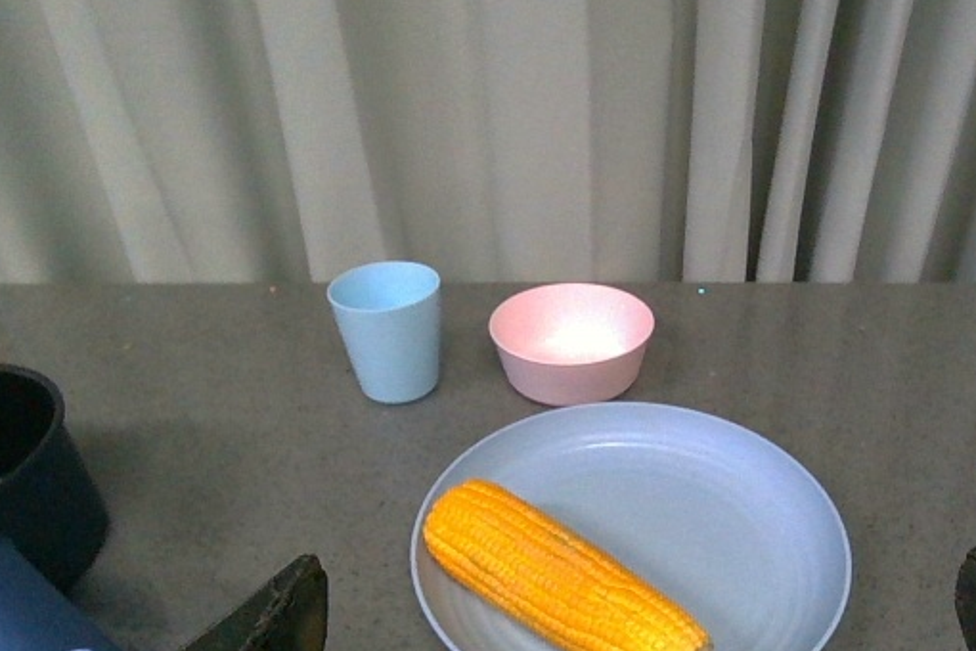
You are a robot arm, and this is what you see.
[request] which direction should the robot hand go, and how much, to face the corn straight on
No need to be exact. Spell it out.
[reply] Left by one centimetre and down by eighteen centimetres
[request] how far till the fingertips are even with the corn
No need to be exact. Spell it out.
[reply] Nineteen centimetres
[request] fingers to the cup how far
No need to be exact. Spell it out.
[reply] Forty-four centimetres
